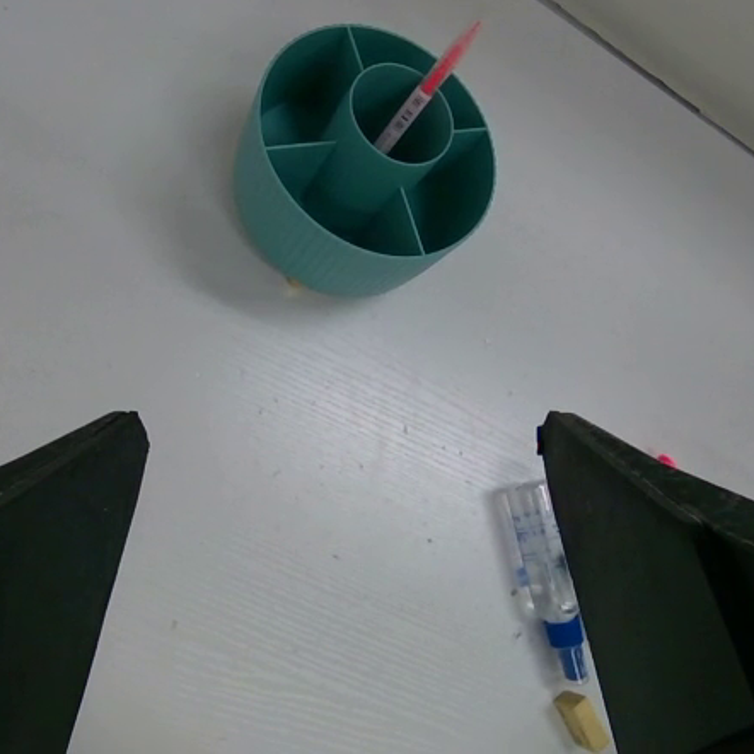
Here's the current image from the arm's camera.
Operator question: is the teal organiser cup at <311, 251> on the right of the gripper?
No

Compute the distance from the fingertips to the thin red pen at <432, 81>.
27 centimetres

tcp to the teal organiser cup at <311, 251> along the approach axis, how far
20 centimetres

